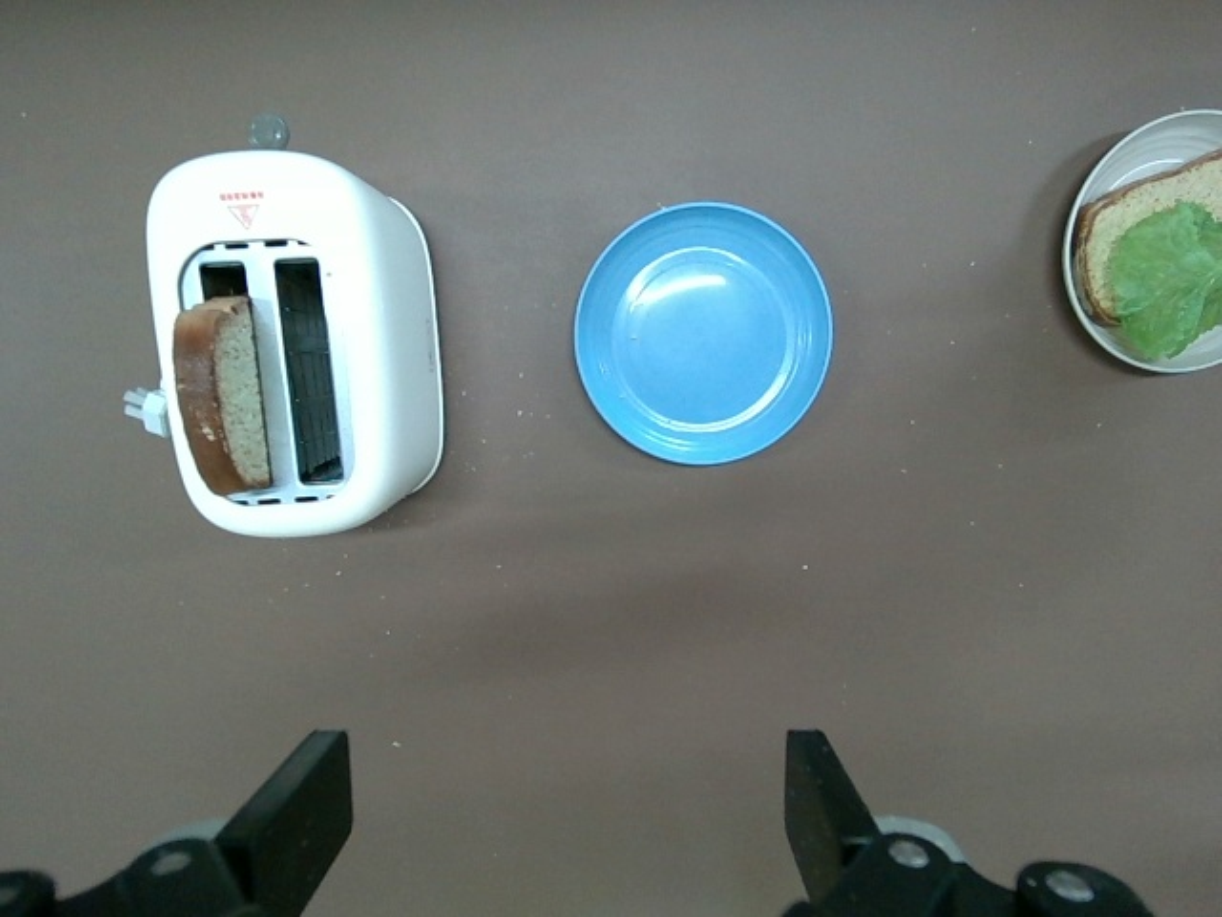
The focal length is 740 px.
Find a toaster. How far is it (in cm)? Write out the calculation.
Position in the image: (277, 228)
Opposite edges: (283, 149), (283, 535)
Size in the image = 535 − 149 = 386 px
True size ≈ 21.9 cm
Distance from the camera = focal length × true size ÷ size in the image = 740 × 21.9 ÷ 386 = 42.0 cm
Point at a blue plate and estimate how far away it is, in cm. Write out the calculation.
Position in the image: (701, 333)
Opposite edges: (703, 203), (703, 463)
Size in the image = 463 − 203 = 260 px
True size ≈ 19.7 cm
Distance from the camera = focal length × true size ÷ size in the image = 740 × 19.7 ÷ 260 = 56.1 cm
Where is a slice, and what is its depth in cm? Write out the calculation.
Position in the image: (214, 333)
Opposite edges: (208, 301), (231, 492)
Size in the image = √((231 − 208)² + (492 − 301)²) = 192 px
True size ≈ 10.0 cm
Distance from the camera = focal length × true size ÷ size in the image = 740 × 10.0 ÷ 192 = 38.5 cm
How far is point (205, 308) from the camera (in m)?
0.378
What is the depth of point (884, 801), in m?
0.664
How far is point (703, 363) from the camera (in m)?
0.587
